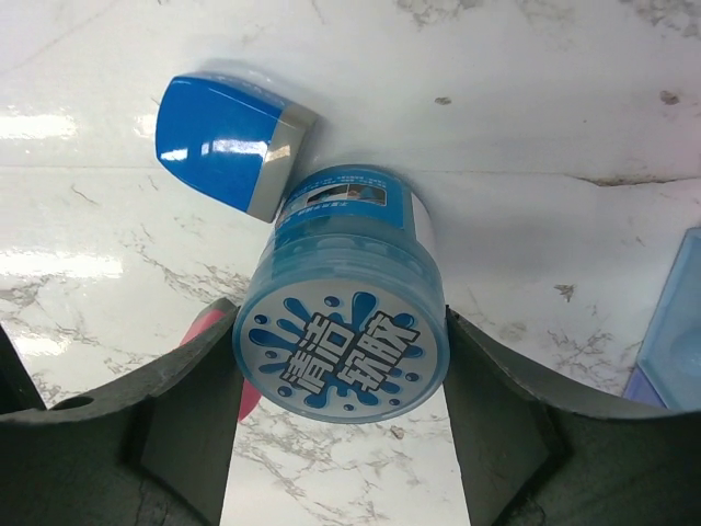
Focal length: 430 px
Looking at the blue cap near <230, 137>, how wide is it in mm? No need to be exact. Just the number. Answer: 51
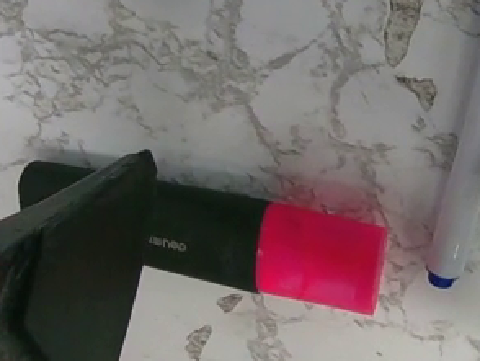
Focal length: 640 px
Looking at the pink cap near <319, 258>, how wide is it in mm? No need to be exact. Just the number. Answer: 32
